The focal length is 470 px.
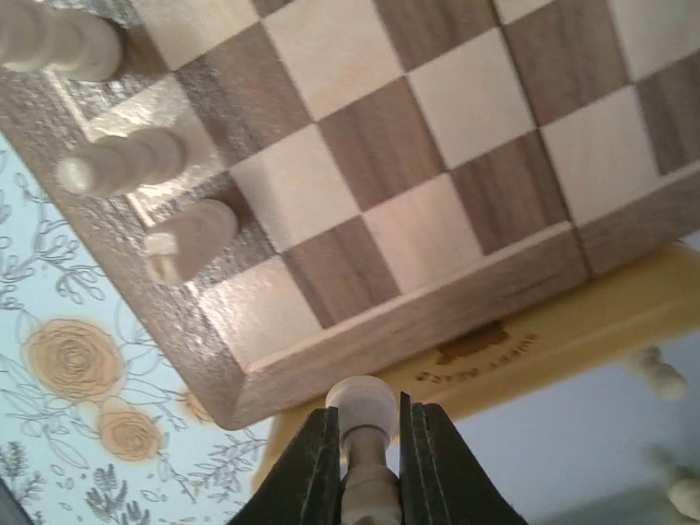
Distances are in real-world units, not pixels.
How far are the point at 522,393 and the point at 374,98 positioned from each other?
0.310ft

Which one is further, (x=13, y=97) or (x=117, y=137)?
(x=13, y=97)

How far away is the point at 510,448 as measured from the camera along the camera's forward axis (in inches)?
8.00

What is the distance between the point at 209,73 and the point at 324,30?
35mm

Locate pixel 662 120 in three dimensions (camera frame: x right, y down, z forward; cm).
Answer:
(9.4, -4.2, 13.6)

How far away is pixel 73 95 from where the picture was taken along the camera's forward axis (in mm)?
139

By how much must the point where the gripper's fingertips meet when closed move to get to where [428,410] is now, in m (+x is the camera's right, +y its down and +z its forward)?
(0.008, -0.009, -0.012)

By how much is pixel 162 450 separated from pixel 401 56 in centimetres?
19.0

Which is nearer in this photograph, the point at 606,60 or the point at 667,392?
the point at 606,60

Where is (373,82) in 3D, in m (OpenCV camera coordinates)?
(0.007, -0.052, 0.135)

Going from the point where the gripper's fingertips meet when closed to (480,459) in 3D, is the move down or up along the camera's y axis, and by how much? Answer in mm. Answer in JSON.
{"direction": "down", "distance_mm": 53}

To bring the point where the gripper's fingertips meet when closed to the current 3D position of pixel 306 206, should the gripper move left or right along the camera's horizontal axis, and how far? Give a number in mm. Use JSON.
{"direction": "left", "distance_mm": 19}

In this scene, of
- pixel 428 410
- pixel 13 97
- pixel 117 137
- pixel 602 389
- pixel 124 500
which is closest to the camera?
pixel 428 410

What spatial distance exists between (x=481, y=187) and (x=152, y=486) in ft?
0.64

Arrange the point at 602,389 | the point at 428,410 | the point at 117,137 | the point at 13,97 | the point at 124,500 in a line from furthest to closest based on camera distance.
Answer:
the point at 124,500 → the point at 602,389 → the point at 13,97 → the point at 117,137 → the point at 428,410

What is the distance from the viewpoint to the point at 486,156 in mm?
141

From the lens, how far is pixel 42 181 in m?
0.15

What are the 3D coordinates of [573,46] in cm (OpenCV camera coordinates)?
(6.3, -6.1, 13.0)

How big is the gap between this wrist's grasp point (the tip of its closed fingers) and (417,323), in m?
0.07

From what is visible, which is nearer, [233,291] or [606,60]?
[606,60]

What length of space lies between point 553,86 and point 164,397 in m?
0.19

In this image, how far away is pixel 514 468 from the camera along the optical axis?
0.21 meters

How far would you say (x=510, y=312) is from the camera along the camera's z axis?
15.7 cm

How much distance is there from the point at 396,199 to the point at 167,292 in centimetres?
8.2

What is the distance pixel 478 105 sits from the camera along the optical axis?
0.14 m

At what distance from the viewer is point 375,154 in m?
0.14

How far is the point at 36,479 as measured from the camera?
0.22 meters
